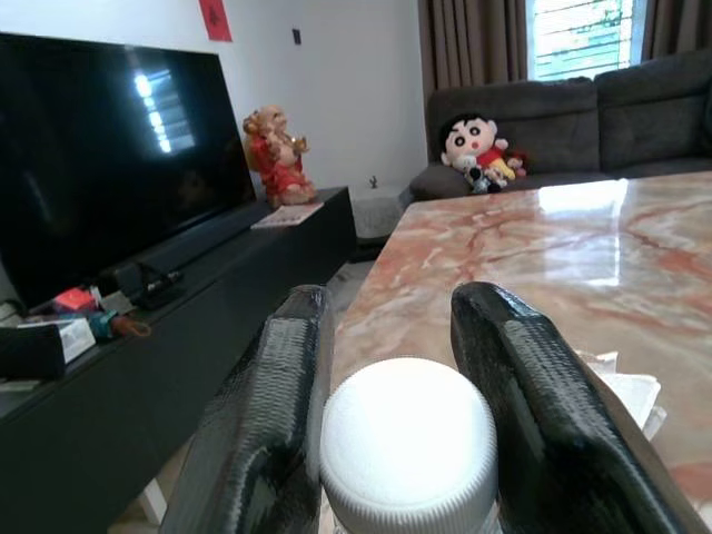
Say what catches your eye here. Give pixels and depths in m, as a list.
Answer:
- white cap [408,444]: 0.064 m

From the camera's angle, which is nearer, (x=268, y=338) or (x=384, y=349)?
(x=268, y=338)

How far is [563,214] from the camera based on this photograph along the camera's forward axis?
728 mm

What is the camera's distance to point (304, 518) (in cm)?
6.0

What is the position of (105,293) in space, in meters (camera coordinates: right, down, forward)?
(-0.647, 0.077, 1.139)

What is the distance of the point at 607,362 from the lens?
12.13 inches

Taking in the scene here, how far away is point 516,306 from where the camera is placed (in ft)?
0.256

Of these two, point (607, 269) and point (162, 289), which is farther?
point (162, 289)

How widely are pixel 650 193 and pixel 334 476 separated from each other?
0.866 meters

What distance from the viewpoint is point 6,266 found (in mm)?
1000

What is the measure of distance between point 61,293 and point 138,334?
0.314m

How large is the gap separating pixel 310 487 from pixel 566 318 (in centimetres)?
42.0

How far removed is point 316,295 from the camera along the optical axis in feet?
0.286

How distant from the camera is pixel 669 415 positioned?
0.297m

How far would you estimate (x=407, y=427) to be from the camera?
0.065 metres

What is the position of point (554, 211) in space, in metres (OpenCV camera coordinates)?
(0.320, -0.084, 0.743)

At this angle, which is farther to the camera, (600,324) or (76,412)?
(76,412)
